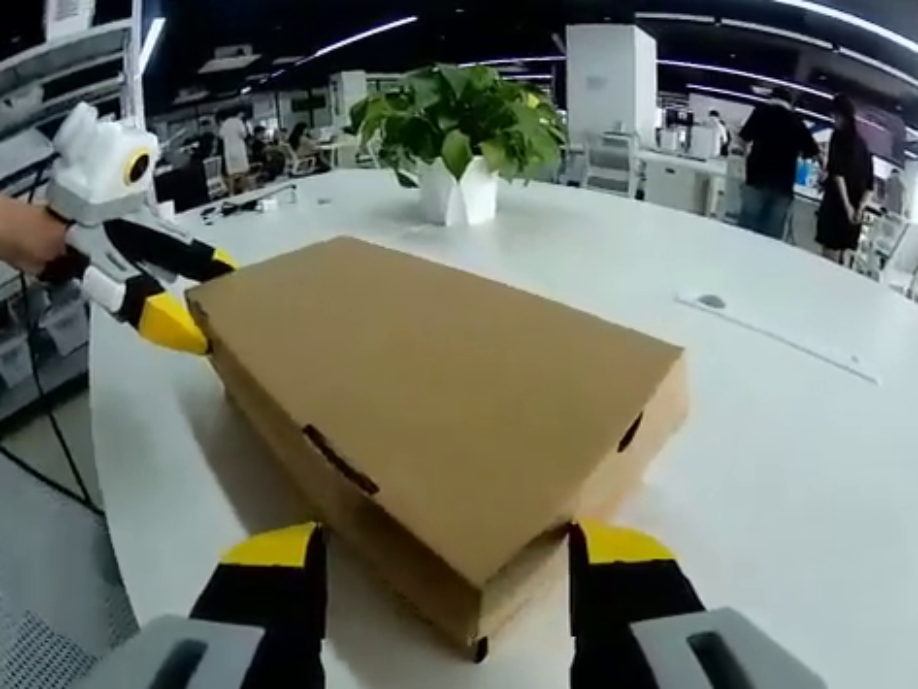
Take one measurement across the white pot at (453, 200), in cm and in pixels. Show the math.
Physical size ≈ 13.9 cm
Edges: (422, 195), (498, 188)
Size in pixels = √((498 − 422)² + (195 − 188)²) = 76 px
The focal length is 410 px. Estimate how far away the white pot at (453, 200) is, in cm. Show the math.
Depth = focal length × physical size ÷ size in pixels = 410 × 13.9 ÷ 76 = 75.0 cm
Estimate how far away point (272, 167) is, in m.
5.10
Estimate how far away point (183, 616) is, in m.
0.15
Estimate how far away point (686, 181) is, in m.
2.43
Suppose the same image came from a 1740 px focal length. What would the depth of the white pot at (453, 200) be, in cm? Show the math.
Depth = focal length × physical size ÷ size in pixels = 1740 × 13.9 ÷ 76 = 318.2 cm
